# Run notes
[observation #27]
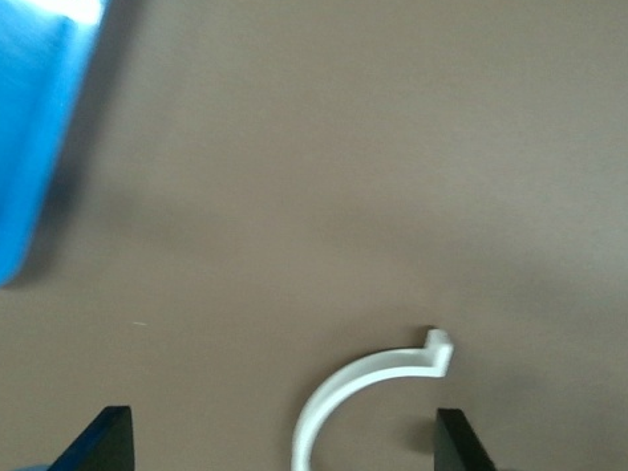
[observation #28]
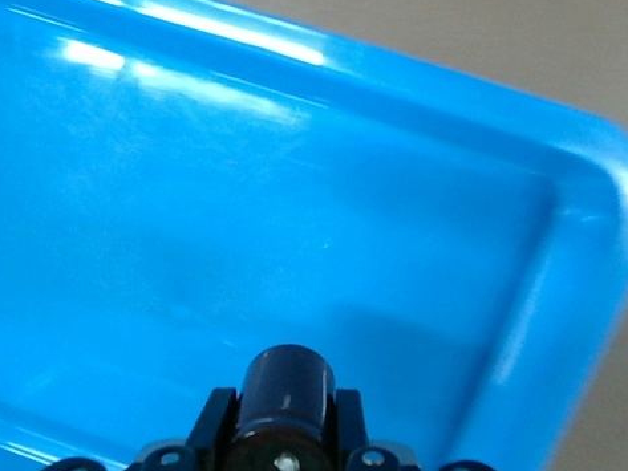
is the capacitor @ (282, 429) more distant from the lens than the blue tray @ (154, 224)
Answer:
No
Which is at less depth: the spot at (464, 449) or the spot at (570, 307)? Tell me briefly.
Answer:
Closer: the spot at (570, 307)
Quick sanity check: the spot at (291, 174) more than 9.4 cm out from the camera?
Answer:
Yes
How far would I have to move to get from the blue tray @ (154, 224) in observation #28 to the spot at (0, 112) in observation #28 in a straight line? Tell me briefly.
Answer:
approx 8.4 cm
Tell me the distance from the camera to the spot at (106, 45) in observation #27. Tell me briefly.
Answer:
31.8 cm from the camera.
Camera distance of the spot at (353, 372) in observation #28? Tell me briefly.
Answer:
Roughly 23.7 cm.
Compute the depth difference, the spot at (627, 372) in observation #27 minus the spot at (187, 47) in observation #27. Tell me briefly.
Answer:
Roughly 5.7 cm farther from the camera.
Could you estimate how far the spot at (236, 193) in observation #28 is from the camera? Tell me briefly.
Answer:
Depth: 22.5 cm.
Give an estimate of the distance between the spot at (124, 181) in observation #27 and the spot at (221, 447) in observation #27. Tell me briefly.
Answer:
The distance is about 20.6 cm.
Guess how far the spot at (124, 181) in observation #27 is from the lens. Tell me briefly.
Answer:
Looks like 33.6 cm.
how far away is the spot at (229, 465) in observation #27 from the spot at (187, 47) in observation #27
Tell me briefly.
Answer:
The distance is about 29.7 cm.
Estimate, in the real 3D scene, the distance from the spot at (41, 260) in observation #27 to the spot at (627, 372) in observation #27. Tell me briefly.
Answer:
42.6 cm or so.
